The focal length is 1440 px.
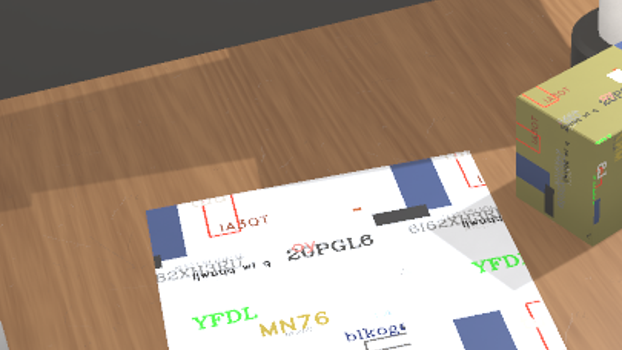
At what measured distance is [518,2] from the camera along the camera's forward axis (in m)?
1.075

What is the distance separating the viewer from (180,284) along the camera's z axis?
848 mm

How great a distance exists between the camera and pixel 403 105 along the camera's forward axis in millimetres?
978

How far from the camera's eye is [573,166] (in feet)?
2.705

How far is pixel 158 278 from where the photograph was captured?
2.803 ft

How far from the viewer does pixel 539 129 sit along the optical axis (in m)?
0.836

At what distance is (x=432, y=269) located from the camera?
840 mm

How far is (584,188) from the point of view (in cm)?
82.5
